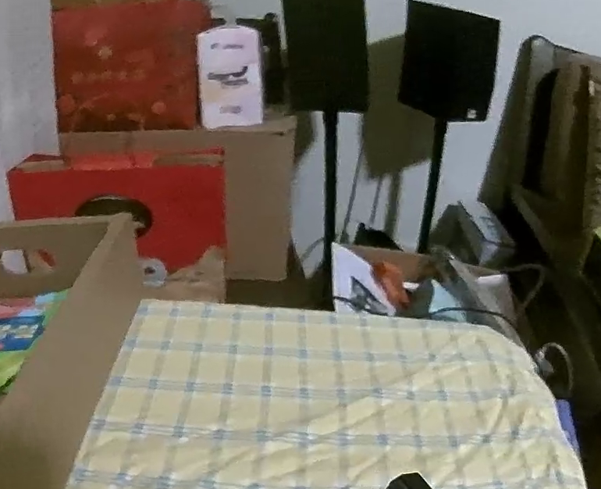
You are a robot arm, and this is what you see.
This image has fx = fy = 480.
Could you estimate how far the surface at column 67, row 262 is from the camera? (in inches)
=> Approximately 16.1 inches
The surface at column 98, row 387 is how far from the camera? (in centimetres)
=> Approximately 31.6 centimetres
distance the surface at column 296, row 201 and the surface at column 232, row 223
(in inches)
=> Approximately 16.1 inches
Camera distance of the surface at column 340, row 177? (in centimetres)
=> Approximately 116.4 centimetres
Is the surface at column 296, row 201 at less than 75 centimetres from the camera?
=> No
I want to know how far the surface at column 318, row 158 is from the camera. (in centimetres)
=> Approximately 112.8 centimetres
